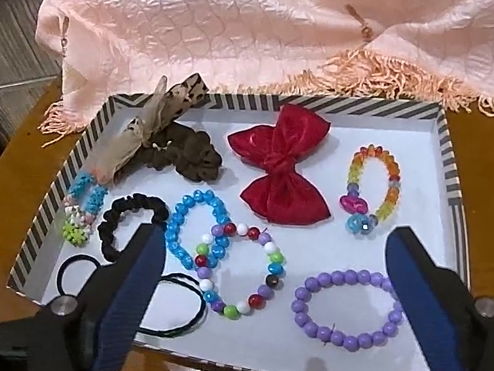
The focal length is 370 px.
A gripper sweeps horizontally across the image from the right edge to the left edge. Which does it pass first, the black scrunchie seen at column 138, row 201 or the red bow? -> the red bow
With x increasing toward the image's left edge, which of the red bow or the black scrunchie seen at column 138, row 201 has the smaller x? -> the red bow
